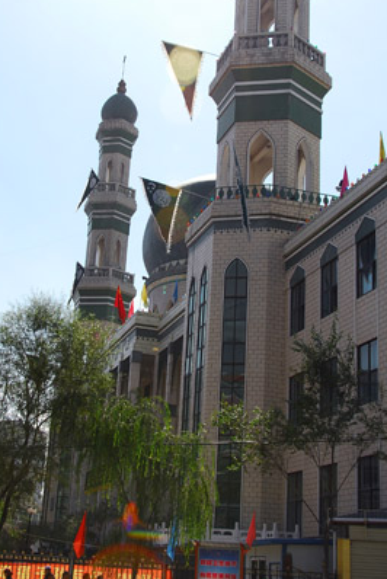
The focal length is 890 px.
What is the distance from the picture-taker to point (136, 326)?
2117 inches

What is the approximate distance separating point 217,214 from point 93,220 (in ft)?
104

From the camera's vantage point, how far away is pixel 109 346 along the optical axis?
2857cm

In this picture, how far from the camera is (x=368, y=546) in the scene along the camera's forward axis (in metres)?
23.0

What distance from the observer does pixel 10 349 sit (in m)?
25.8

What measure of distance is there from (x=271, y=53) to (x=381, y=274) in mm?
15031

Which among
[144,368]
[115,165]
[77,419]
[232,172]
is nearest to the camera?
[77,419]

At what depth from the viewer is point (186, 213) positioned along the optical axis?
56457mm

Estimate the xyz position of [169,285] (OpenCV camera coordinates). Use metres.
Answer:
(-1.65, -0.26, 61.24)

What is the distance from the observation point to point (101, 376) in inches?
1022

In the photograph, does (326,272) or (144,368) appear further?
(144,368)

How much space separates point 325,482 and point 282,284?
8.94 m

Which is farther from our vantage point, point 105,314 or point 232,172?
point 105,314

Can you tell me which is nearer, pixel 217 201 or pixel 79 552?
pixel 79 552

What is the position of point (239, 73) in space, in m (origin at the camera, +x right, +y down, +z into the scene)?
(2.07, -9.71, 39.64)

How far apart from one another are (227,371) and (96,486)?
39.0 ft

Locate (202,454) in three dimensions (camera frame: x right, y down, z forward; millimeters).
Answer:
(292, 5184, 28326)

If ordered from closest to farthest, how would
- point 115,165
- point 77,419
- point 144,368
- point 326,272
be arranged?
point 77,419 < point 326,272 < point 144,368 < point 115,165

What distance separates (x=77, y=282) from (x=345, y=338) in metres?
38.5

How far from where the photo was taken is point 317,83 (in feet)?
132

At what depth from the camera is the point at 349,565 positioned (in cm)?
2300

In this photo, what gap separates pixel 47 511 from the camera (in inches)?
2581

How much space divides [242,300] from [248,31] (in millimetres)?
13034
